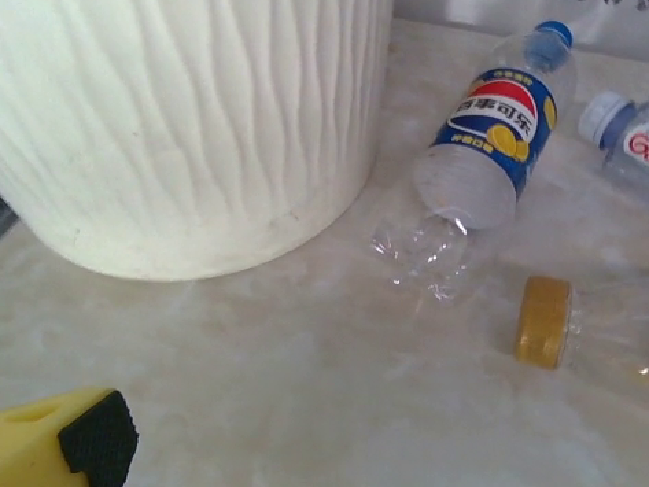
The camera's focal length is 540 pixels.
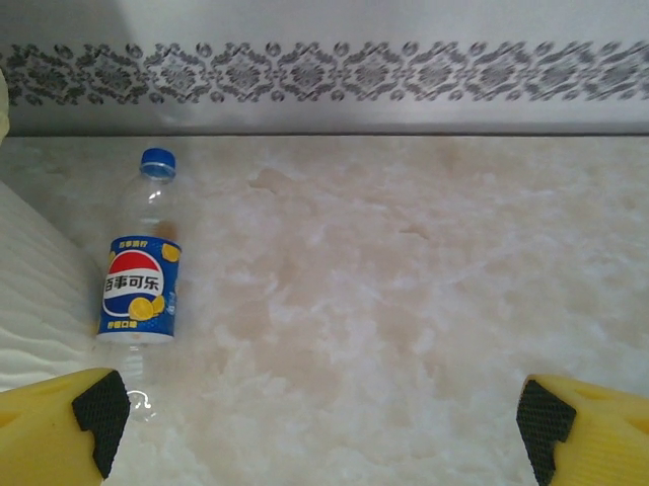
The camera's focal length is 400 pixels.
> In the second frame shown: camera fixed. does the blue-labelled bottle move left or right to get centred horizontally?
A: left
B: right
B: right
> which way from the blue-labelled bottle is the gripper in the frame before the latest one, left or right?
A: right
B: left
B: left
